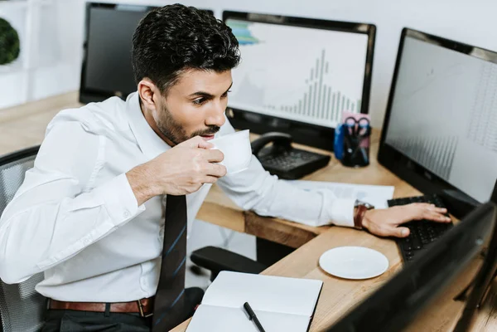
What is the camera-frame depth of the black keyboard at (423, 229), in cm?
145.8
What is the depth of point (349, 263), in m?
1.340
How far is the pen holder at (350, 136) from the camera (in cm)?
197.9
